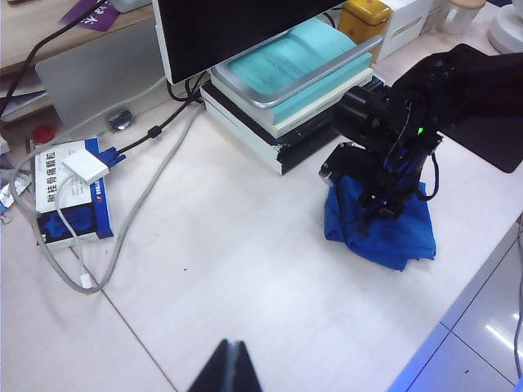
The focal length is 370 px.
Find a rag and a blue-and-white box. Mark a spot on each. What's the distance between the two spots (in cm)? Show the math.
Rag: pixel (391, 233), depth ≈ 55.1 cm
Blue-and-white box: pixel (69, 205), depth ≈ 55.3 cm
Gap across the image ≈ 47.9 cm
Depth gap = 55.3 − 55.1 = 0.2 cm
Total distance = √(gap across the image² + depth gap²) = √(47.9² + 0.2²) = 47.9 cm
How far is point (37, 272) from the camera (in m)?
0.514
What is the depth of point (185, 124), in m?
0.698
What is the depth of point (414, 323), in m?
0.505
